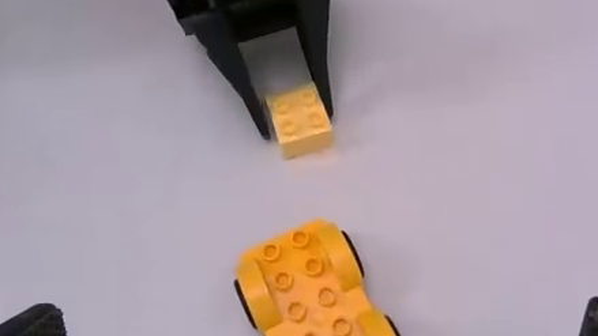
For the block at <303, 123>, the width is 3.1 cm.
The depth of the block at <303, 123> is 31.5 cm.
